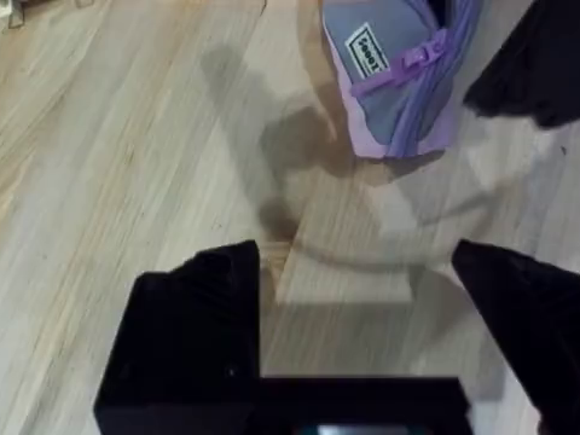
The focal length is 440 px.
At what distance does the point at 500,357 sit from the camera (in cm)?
29.1

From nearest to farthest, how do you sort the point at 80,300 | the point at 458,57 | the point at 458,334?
the point at 458,57
the point at 458,334
the point at 80,300

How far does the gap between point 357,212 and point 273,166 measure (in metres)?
0.071

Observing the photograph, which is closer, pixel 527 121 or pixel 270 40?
pixel 527 121

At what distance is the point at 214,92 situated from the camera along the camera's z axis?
355 mm

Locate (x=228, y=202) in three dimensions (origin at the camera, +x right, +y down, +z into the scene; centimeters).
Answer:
(-4.6, -1.1, 33.0)

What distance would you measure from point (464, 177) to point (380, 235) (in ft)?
0.241

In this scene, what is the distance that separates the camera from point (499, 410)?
0.283 meters

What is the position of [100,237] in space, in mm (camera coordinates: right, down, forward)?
(-146, 15, 329)

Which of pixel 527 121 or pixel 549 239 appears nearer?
pixel 549 239

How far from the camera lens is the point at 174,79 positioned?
361 millimetres

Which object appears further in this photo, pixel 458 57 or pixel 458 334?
pixel 458 334

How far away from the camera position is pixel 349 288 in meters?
0.308

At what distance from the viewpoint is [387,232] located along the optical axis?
1.039 ft

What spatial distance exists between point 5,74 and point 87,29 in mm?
83

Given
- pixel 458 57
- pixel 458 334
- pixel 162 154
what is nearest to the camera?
pixel 458 57

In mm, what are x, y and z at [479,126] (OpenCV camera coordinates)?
(137, -66, 334)

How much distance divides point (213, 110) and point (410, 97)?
0.508ft

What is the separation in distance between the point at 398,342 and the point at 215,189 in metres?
0.169

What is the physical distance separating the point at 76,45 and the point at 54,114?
67 millimetres

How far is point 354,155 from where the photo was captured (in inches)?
13.12

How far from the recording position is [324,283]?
31.0cm

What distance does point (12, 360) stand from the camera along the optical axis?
0.308 meters
